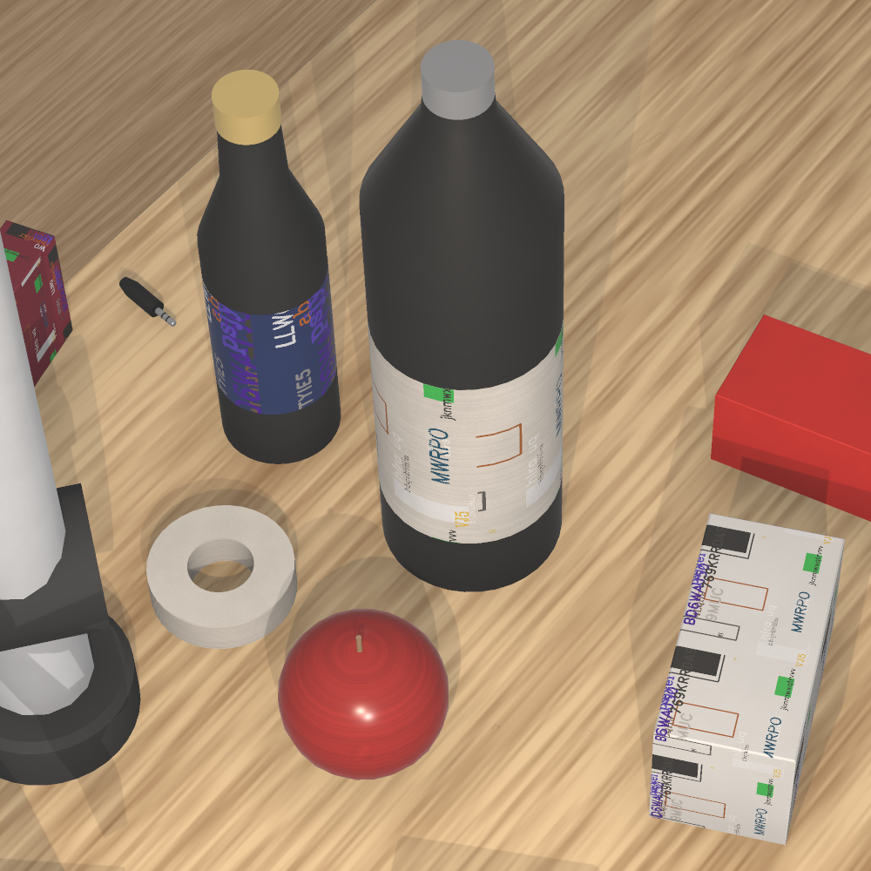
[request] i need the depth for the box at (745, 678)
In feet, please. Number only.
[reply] 4.3
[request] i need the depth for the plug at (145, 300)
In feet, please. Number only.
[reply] 5.0
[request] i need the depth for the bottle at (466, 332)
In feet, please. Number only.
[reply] 4.2
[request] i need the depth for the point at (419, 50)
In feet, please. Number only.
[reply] 5.4
